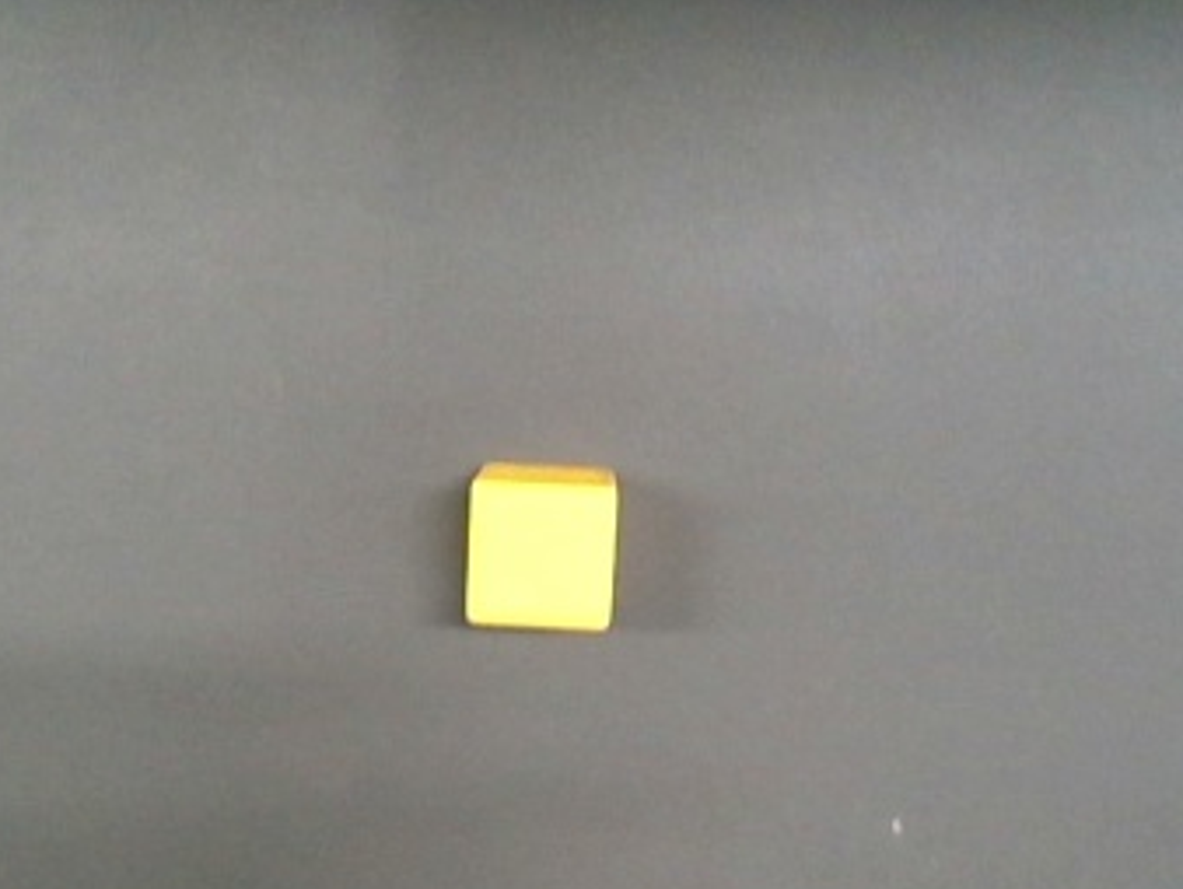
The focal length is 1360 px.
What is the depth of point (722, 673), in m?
0.53
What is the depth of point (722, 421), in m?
0.51
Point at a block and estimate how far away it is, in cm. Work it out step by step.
Pixel: (540, 547)
Edges: (462, 545), (619, 550)
Size in pixels = √((619 - 462)² + (550 - 545)²) = 157 px
Real size ≈ 5.4 cm
Distance = focal length · real size / size in pixels = 1360 · 5.4 / 157 = 46.8 cm
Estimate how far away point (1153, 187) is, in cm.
48.7
